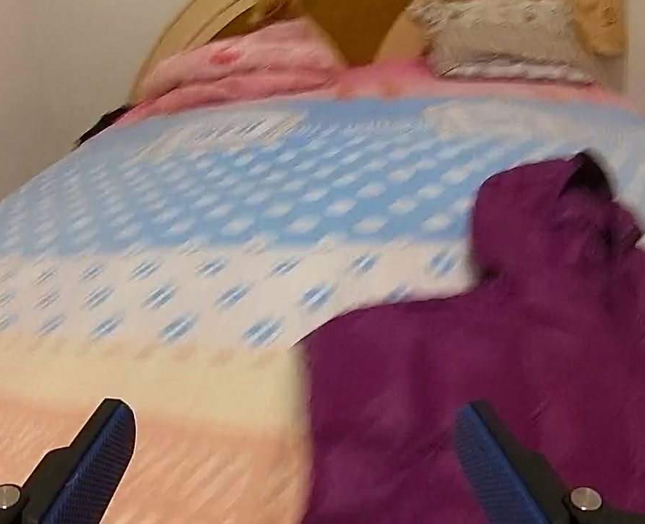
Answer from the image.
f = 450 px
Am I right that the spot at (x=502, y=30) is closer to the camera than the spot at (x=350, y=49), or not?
Yes.
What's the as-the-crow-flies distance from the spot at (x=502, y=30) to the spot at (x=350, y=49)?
0.56 metres.
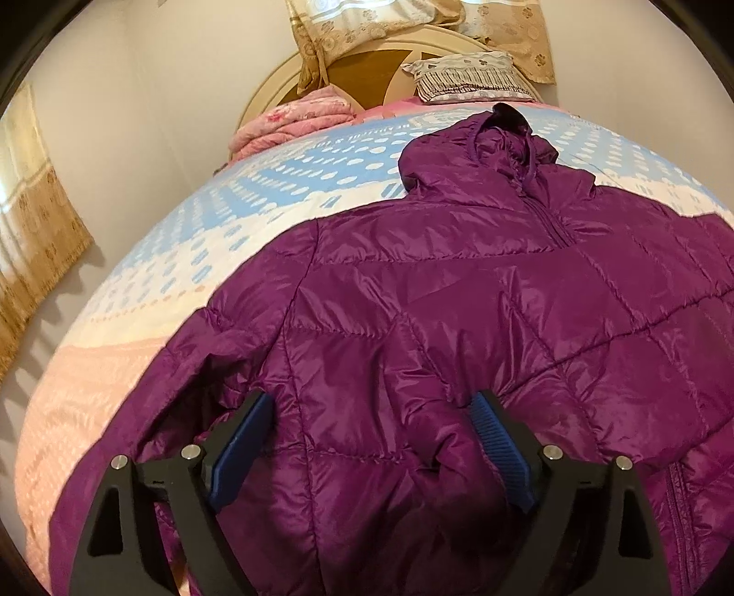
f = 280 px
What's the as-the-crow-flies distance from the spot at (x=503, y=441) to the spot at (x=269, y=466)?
0.08 metres.
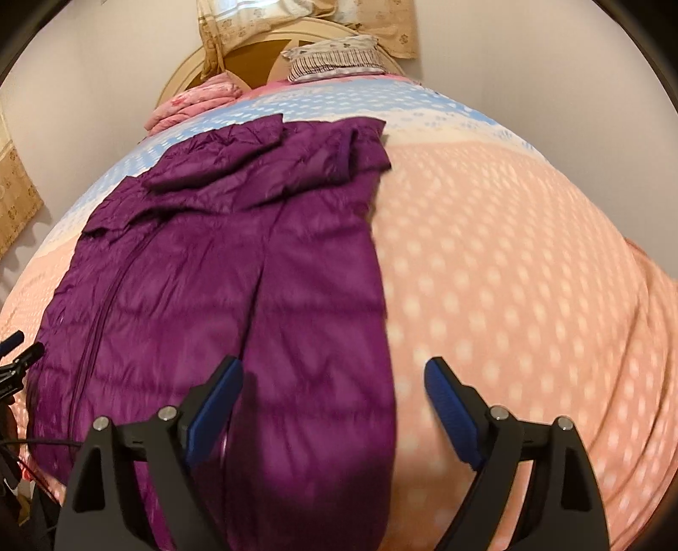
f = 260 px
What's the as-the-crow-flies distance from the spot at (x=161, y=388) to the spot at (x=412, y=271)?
0.16 metres.
